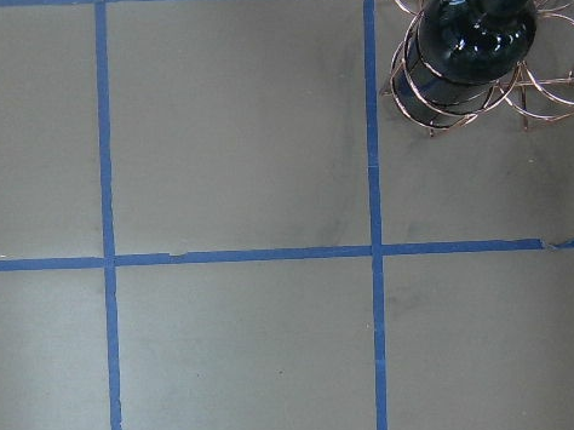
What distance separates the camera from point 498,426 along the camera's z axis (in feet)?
1.651

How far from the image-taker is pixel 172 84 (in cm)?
51.8

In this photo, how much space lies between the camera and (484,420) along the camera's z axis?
50.4cm

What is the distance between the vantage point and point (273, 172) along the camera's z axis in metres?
0.514

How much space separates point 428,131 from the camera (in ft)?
1.670

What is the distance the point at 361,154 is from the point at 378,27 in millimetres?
116

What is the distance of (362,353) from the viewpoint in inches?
20.03

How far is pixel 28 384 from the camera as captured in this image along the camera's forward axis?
520mm

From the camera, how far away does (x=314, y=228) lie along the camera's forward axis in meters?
0.512

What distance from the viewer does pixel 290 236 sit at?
1.682 ft

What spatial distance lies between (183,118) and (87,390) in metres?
0.264

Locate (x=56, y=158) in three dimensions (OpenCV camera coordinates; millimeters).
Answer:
(-208, -51, 521)

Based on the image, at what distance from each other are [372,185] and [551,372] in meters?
0.242

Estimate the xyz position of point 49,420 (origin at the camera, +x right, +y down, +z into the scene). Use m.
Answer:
(-0.218, 0.189, 0.519)

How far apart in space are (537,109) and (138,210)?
0.375m

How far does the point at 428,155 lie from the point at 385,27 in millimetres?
122

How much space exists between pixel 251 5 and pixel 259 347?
1.018 ft

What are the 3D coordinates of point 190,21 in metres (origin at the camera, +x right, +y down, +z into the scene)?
(-0.086, -0.174, 0.518)
